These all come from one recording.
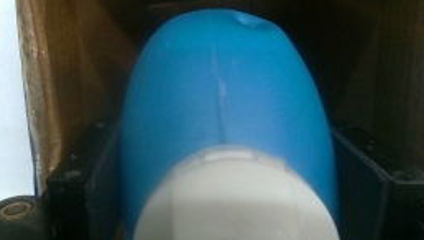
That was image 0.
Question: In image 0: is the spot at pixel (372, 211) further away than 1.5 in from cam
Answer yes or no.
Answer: yes

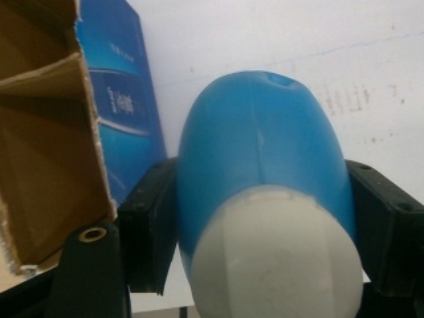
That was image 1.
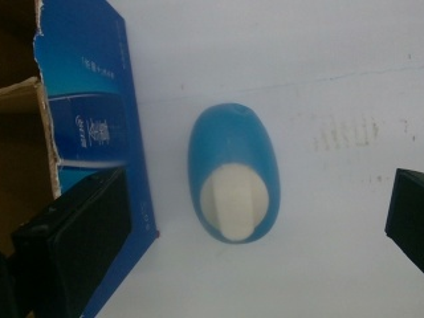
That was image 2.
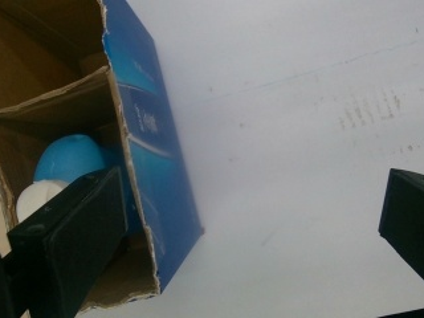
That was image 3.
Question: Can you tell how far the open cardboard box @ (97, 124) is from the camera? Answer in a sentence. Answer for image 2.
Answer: The open cardboard box @ (97, 124) has a depth from the camera of 8.6 in.

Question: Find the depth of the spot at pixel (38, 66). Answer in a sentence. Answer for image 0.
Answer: The camera is separated from the spot at pixel (38, 66) by 2.8 in.

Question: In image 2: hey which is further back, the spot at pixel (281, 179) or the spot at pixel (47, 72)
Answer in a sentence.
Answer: Comparing how far the spot at pixel (281, 179) and the spot at pixel (47, 72) are from the camera, the farther is the spot at pixel (281, 179).

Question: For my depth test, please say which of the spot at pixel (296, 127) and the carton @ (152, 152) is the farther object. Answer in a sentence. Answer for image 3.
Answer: Of the spot at pixel (296, 127) and the carton @ (152, 152), the camera is farther from the spot at pixel (296, 127).

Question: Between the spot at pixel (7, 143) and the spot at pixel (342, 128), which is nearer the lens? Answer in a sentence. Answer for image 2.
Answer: Between the spot at pixel (342, 128) and the spot at pixel (7, 143), the one more in the foreground is the spot at pixel (7, 143).

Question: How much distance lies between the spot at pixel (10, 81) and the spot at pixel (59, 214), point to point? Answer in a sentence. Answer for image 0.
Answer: Going straight from the spot at pixel (10, 81) to the spot at pixel (59, 214) covers 9.4 in.

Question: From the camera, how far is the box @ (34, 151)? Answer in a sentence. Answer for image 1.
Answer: The scene depth at the box @ (34, 151) is 10.9 in.

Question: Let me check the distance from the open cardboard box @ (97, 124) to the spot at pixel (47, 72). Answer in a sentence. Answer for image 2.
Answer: The straight-line distance between the open cardboard box @ (97, 124) and the spot at pixel (47, 72) is 2.4 in.

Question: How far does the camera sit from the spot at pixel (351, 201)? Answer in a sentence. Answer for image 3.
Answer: Seen from the camera, the spot at pixel (351, 201) lies at a depth of 12.8 in.

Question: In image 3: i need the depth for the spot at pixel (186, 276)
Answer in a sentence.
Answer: In camera coordinates, the spot at pixel (186, 276) has a depth of 13.7 in.

